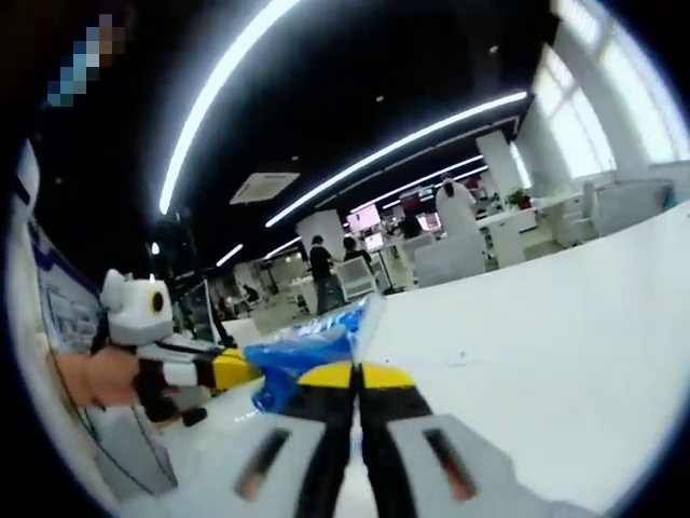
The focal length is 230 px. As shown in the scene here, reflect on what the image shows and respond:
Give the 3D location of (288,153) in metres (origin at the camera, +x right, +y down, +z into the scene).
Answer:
(-0.993, -1.646, 3.025)

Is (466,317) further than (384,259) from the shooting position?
No

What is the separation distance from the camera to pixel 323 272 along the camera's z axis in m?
3.932

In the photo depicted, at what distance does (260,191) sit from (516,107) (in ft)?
17.518

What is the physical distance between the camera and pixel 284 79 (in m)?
1.557

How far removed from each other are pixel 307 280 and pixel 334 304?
94.2 centimetres

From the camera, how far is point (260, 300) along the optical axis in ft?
17.961

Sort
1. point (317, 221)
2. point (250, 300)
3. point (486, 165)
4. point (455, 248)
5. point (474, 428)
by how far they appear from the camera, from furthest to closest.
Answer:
point (317, 221) > point (250, 300) > point (486, 165) > point (455, 248) > point (474, 428)

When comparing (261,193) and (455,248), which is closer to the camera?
(455,248)

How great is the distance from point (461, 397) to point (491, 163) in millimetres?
5624

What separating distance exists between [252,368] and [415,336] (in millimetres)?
539

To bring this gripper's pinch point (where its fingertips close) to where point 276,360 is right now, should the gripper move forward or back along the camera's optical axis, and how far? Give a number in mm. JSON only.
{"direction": "forward", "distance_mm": 34}

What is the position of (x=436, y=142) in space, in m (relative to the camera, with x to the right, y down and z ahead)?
(1.841, -2.713, 4.362)

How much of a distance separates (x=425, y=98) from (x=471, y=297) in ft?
10.464

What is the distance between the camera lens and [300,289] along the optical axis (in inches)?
187.90

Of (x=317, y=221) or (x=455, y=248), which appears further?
(x=317, y=221)

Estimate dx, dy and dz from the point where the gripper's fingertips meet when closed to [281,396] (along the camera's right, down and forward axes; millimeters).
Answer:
(-70, 52, 25)

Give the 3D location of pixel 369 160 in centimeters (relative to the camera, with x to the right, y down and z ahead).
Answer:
(27.2, -188.9, 385.4)

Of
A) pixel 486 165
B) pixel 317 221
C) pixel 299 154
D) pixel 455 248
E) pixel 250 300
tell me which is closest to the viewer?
pixel 455 248

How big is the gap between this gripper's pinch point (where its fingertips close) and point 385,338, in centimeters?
60.1

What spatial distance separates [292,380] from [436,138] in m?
5.259

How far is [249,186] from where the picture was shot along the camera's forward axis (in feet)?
9.742

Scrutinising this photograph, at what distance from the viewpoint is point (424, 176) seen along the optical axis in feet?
17.235

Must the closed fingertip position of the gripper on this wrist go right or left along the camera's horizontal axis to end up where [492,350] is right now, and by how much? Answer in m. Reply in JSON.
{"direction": "right", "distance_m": 0.286}

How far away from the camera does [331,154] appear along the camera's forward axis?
357.8 centimetres

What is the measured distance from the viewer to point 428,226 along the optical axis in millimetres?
3259

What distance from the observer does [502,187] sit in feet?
13.973
